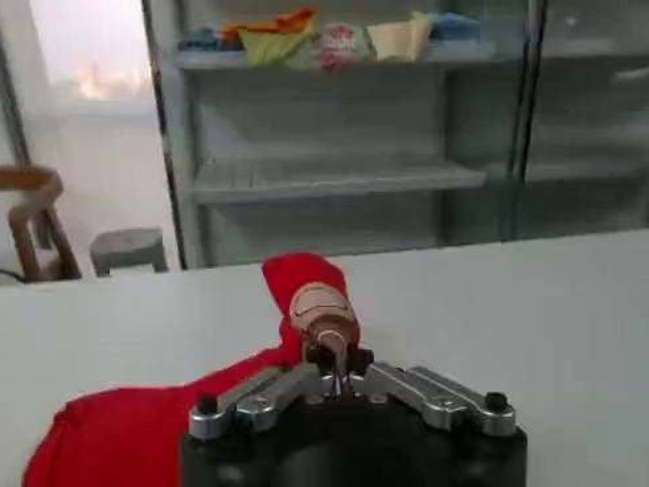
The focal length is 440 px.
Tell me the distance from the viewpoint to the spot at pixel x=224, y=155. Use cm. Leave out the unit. 157
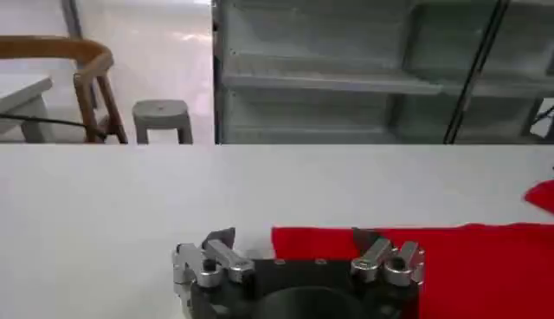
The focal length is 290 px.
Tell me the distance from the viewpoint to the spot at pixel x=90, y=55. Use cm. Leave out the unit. 126
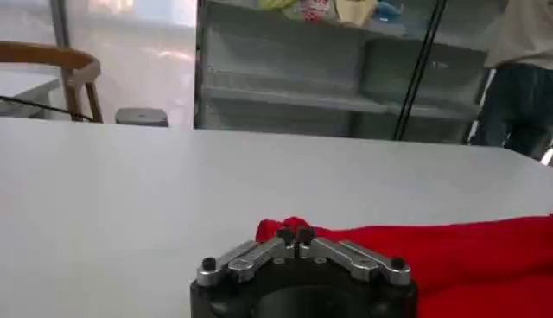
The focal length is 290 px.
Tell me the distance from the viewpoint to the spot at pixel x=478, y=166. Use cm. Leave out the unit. 61
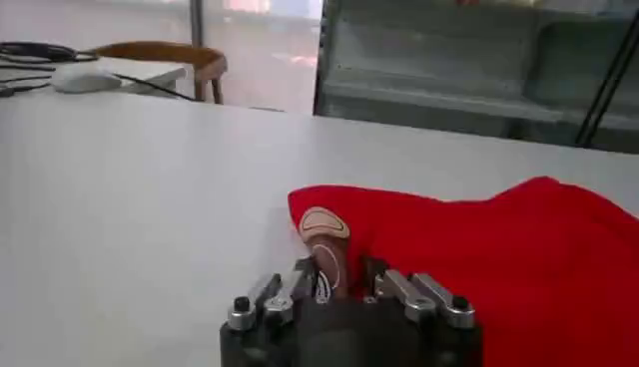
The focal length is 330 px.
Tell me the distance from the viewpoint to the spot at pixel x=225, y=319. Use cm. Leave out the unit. 18
